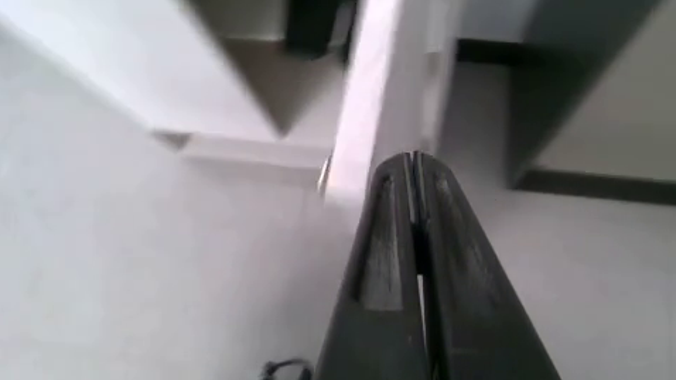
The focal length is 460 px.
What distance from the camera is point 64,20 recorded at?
2.053 ft

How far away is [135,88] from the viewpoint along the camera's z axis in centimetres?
80.4

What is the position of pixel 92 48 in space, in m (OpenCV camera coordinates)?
(-0.347, -0.201, 0.688)

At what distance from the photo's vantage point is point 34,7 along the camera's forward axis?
608 millimetres

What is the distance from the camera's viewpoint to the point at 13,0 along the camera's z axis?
0.599 meters

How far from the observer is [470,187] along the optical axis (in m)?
1.019

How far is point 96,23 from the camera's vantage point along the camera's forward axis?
0.613 meters

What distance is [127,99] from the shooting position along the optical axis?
0.853 meters

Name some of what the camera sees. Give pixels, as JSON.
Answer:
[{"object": "open door", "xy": [382, 68]}]

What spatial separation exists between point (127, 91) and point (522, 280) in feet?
2.780

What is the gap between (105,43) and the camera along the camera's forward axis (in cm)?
66.6

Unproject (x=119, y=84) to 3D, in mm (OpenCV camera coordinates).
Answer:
(-358, -175, 796)
